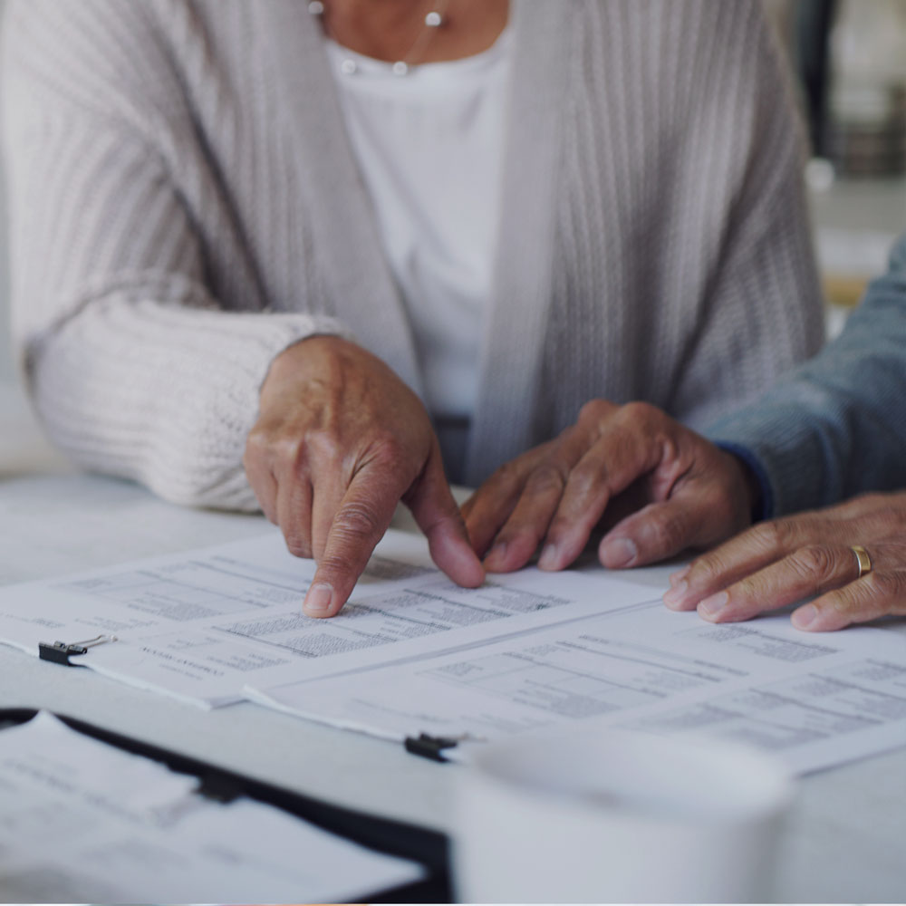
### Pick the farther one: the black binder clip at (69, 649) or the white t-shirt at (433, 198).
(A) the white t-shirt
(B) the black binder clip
A

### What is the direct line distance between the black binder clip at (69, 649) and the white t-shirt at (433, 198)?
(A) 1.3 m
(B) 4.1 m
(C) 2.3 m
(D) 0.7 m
D

